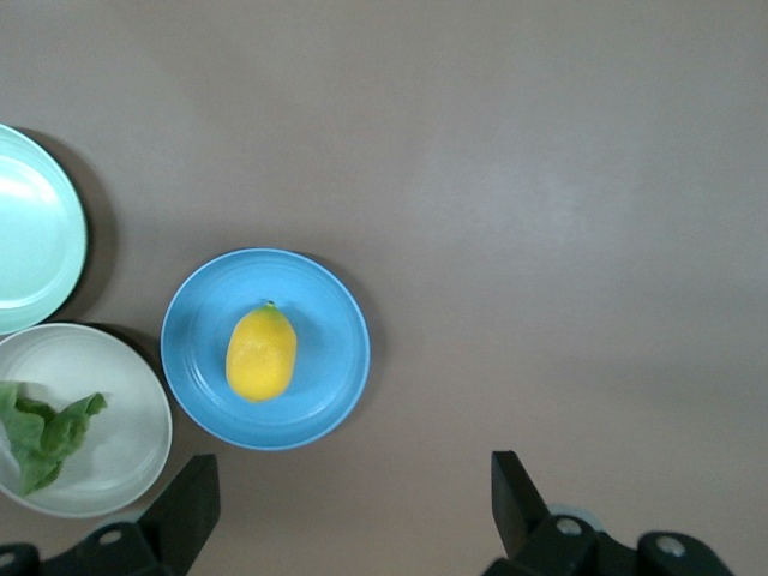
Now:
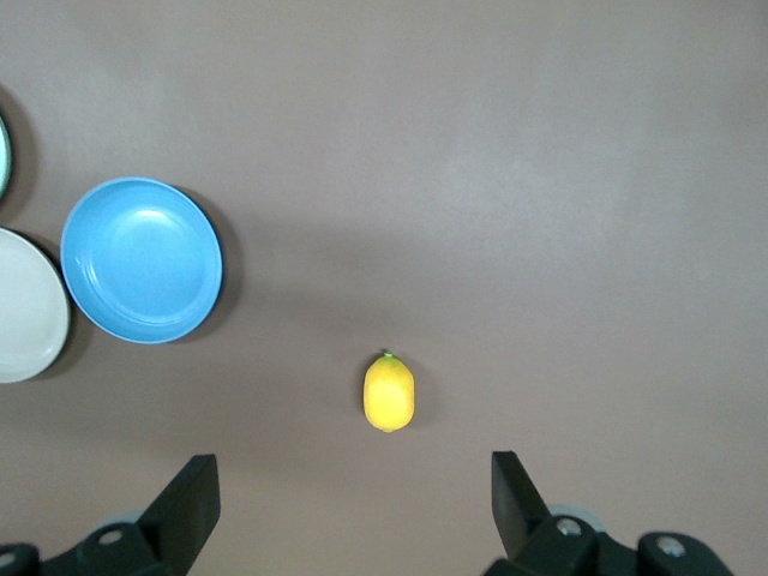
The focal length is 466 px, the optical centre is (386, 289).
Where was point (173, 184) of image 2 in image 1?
[293, 251]
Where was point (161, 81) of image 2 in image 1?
[273, 127]
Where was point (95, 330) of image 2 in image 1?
[199, 436]
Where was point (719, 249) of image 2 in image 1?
out of view
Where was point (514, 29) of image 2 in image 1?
[695, 43]
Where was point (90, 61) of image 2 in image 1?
[182, 110]
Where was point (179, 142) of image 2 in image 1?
[299, 199]
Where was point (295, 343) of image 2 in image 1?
[452, 426]
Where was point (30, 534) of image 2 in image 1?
out of view
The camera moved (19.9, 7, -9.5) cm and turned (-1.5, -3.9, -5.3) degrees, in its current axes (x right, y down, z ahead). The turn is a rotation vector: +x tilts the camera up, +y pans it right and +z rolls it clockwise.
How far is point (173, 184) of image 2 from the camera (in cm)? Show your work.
In image 1: (293, 251)
Lens distortion: small
Without the rotation = (293, 251) rotated by (1.5, 3.9, 5.3) degrees = (330, 232)
Disparity in x = 330 - 173 = 157 px
Pixels from centre = 330 - 386 = -56 px
Depth = (focal length * move right - pixels from centre * move ahead) / disparity = (466 * 19.9 - (-56) * (-9.5)) / 157 = (9273.4 - 532) / 157 = 8741.4 / 157 = 55.7 cm
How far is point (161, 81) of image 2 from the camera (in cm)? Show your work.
In image 1: (273, 127)
Lens distortion: small
Without the rotation = (273, 127) rotated by (1.5, 3.9, 5.3) degrees = (321, 107)
Disparity in x = 321 - 161 = 160 px
Pixels from centre = 321 - 386 = -65 px
Depth = (focal length * move right - pixels from centre * move ahead) / disparity = (466 * 19.9 - (-65) * (-9.5)) / 160 = (9273.4 - 617.5) / 160 = 8655.9 / 160 = 54.1 cm
